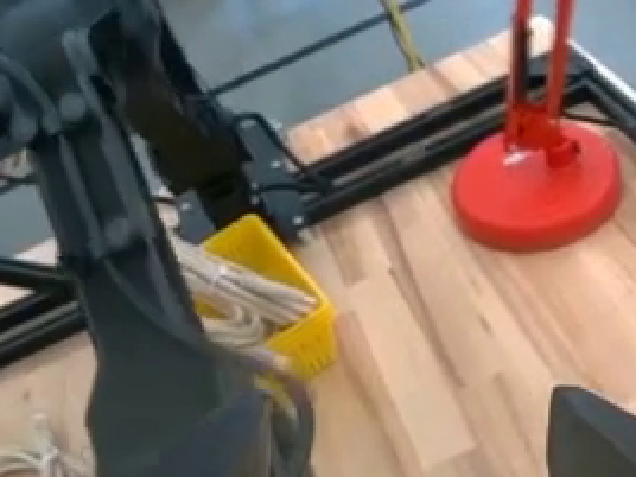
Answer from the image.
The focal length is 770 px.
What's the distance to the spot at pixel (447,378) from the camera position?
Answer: 58 centimetres.
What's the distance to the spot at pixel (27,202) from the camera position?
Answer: 267 centimetres.
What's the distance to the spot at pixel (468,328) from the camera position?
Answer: 61 centimetres.
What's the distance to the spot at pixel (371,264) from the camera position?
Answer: 70 centimetres.
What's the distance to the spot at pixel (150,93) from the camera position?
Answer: 54 centimetres.
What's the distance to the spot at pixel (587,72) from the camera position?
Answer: 76 centimetres.
